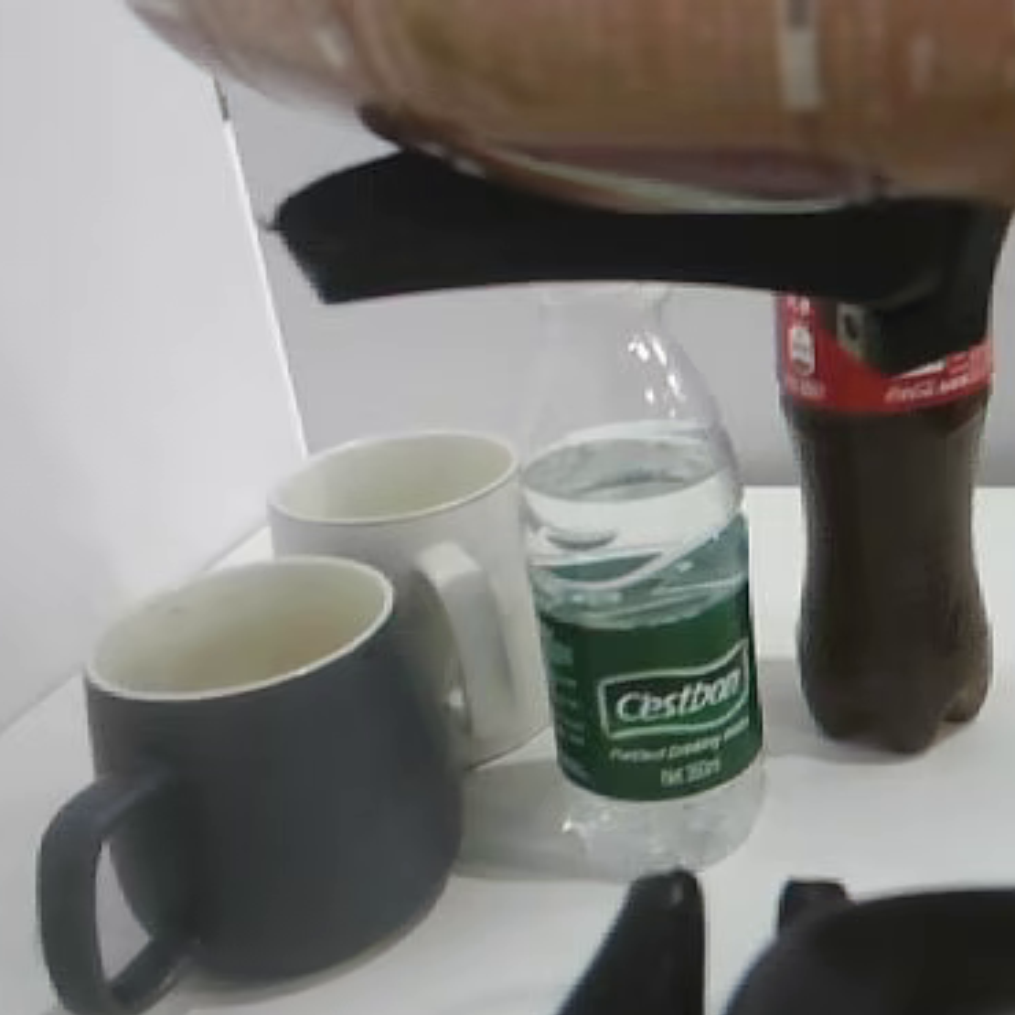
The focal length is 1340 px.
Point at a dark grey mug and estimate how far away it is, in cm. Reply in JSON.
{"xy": [275, 796], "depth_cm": 32.5}
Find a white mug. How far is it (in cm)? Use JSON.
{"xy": [434, 547], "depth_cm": 40.3}
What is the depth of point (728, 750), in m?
0.36
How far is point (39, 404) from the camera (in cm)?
50.6
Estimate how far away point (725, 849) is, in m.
0.38
